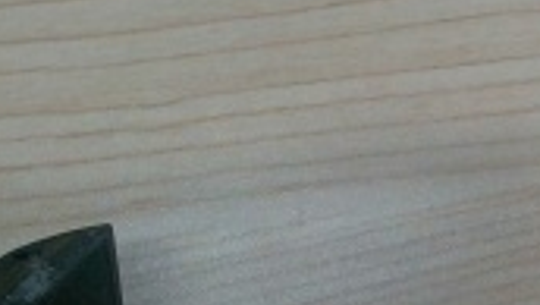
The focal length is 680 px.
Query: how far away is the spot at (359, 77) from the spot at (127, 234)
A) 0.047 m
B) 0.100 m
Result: A) 0.047 m
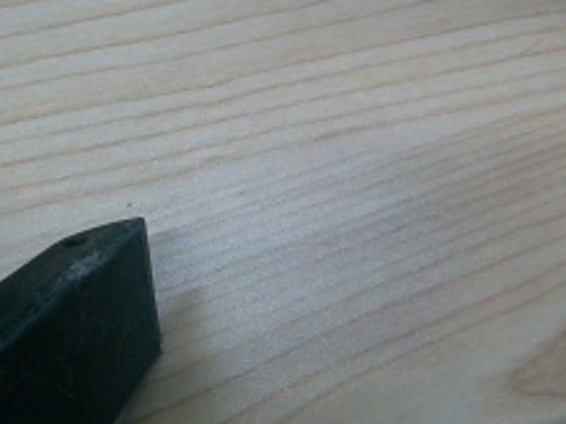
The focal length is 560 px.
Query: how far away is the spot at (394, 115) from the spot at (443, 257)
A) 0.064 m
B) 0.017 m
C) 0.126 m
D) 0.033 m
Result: D) 0.033 m
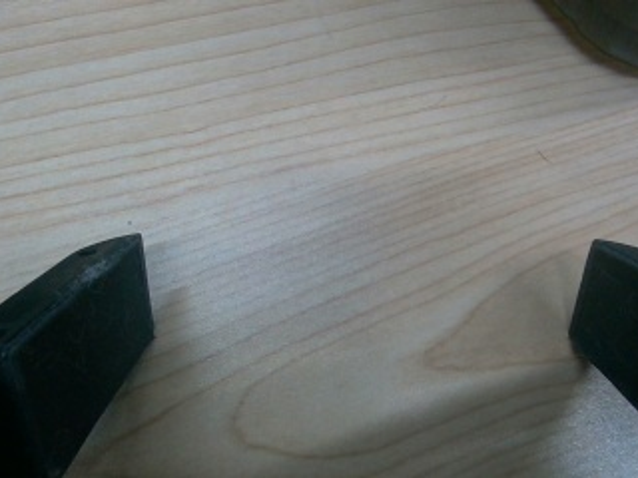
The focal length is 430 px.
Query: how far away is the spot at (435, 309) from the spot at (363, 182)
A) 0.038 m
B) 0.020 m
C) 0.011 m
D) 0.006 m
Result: A) 0.038 m
